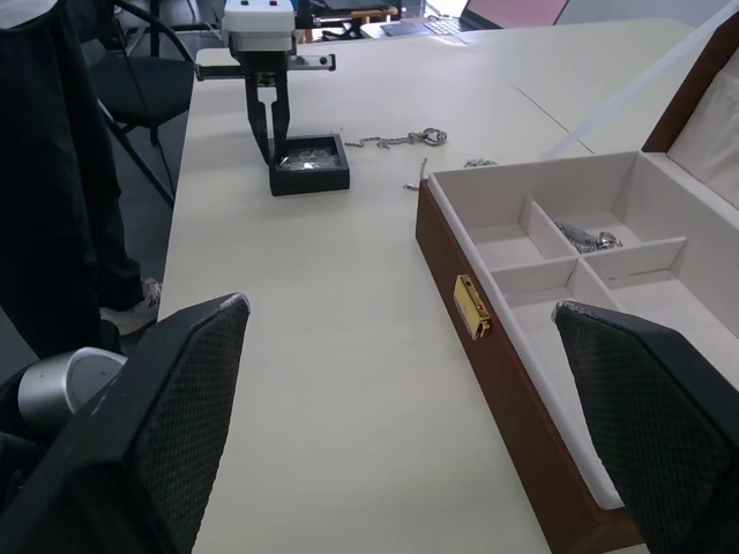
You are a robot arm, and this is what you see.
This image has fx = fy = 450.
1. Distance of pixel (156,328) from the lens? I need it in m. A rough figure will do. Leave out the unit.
0.08
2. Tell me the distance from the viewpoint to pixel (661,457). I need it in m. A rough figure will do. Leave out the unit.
0.07
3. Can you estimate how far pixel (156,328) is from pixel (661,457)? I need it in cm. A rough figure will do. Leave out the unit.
8
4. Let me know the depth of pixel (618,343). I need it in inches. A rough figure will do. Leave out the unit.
3
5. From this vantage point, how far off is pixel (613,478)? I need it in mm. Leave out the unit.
81
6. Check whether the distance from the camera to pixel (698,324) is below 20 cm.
No
